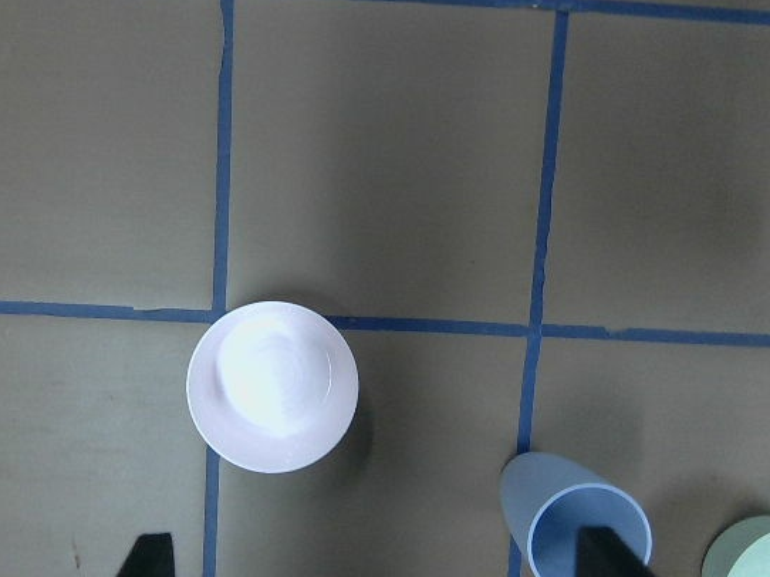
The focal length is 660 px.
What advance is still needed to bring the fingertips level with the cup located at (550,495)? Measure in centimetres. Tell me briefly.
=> 24.6 cm in the pointing direction.
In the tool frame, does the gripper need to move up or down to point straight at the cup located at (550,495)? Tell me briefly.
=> Go down.
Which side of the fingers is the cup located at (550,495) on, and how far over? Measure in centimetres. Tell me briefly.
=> Approximately 13.3 cm right.
